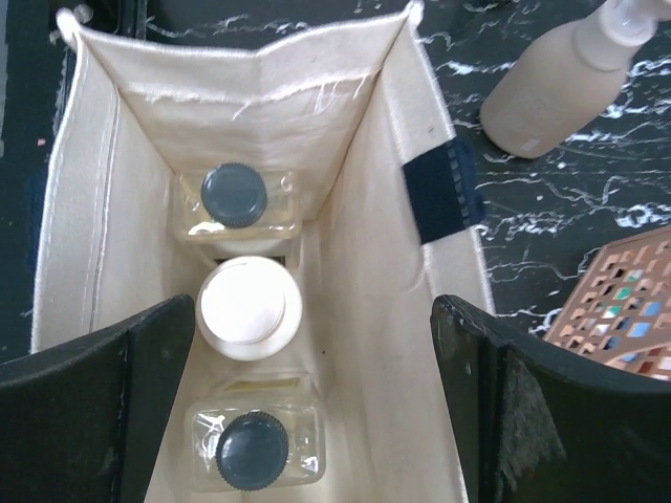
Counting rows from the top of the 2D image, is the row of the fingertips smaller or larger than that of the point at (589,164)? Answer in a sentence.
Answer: The row number is larger for the fingertips.
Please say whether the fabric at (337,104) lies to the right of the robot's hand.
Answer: yep
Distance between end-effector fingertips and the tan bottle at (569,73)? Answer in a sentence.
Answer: The fingertips are 30.8 centimetres from the tan bottle at (569,73).
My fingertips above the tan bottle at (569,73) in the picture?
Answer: Nope.
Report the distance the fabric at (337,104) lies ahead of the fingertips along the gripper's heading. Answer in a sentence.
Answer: That'd be 10.6 centimetres.
